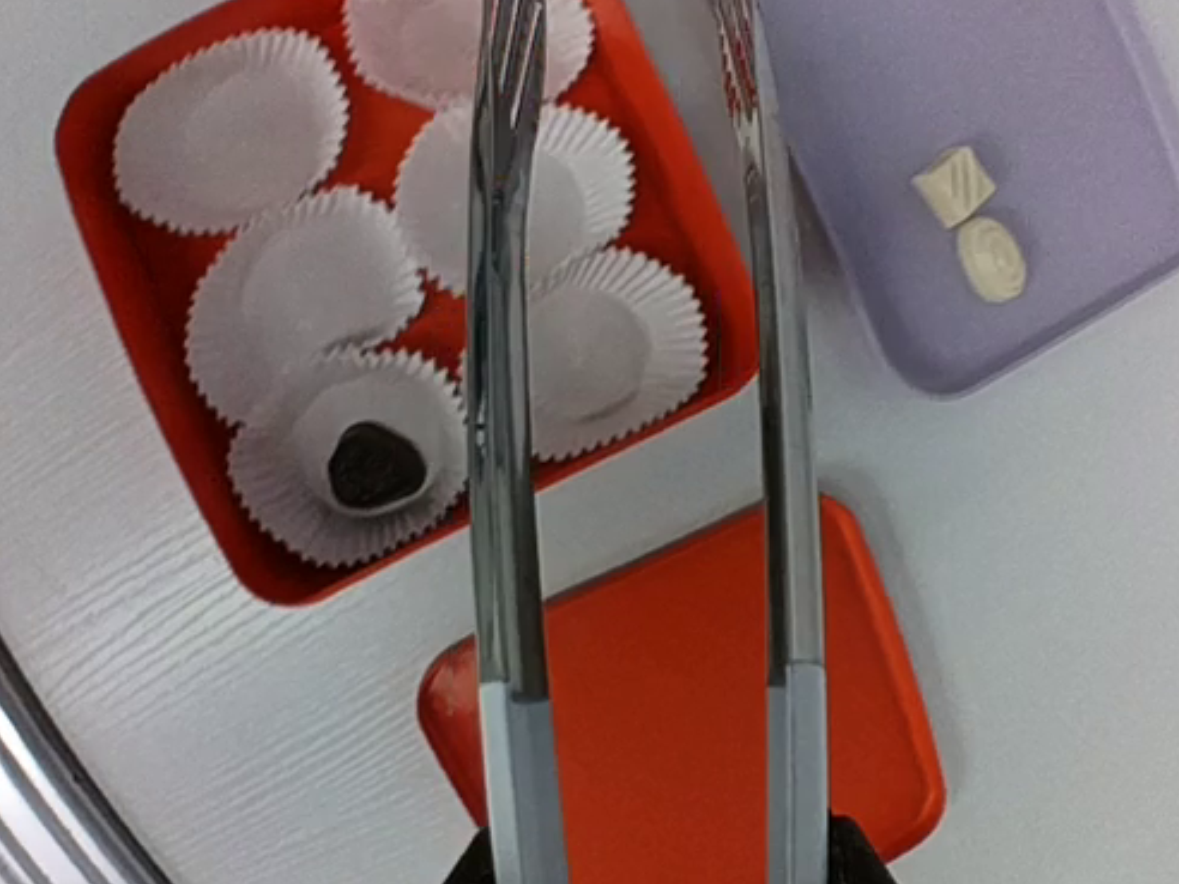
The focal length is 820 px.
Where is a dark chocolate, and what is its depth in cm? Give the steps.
Pixel: (377, 468)
Endpoints: (378, 425), (378, 509)
Span in the image = 509 − 425 = 84 px
True span ≈ 2.9 cm
Depth = focal length × true span / span in the image = 820 × 2.9 / 84 = 28.3 cm
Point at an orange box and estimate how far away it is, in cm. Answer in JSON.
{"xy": [147, 264], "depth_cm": 25.2}
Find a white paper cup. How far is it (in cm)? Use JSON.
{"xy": [233, 132], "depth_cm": 25.2}
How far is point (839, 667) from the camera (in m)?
0.334
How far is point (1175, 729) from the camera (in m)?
0.394
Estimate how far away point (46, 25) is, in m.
0.233
